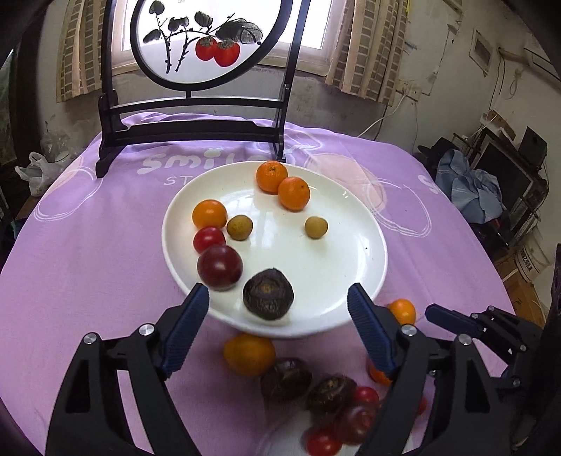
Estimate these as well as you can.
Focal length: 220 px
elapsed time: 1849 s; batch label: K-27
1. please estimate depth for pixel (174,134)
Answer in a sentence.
From where the picture was taken, pixel (174,134) is about 34.2 cm away.
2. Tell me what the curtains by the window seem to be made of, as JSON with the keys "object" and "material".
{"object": "curtains", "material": "fabric"}
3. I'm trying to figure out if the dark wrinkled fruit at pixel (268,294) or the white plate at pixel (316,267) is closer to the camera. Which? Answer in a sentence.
Between the dark wrinkled fruit at pixel (268,294) and the white plate at pixel (316,267), the one that comes first in depth is the dark wrinkled fruit.
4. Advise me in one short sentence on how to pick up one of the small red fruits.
Grip it gently around its sides so that it doesn't get squashed or roll away.
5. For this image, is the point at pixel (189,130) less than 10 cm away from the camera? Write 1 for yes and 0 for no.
0
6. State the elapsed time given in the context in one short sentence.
The elapsed time is 1849 s.
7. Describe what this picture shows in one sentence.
A black gripper reaches over a purple-covered table where small red, orange, yellow-green and dark round fruits lie on and in front of a white plate, with a black-framed oval panel and a window behind.
